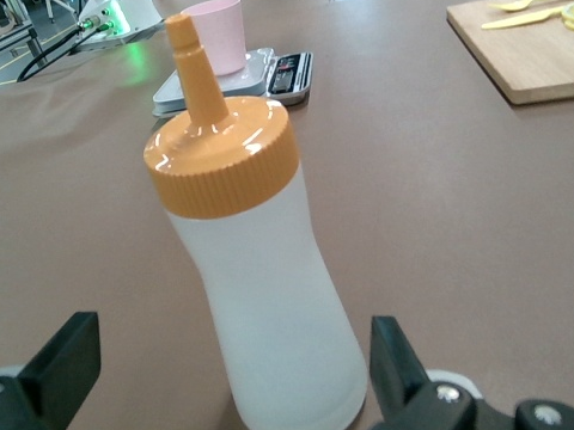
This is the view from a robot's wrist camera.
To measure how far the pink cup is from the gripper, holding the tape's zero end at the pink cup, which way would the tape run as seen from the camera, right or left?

Right

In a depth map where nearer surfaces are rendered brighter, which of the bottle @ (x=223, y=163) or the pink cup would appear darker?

The pink cup

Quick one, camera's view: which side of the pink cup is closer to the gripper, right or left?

Right

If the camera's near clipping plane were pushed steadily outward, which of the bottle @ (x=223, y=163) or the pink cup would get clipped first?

The bottle

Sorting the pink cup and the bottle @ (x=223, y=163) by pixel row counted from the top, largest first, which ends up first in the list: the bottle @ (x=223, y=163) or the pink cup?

The bottle

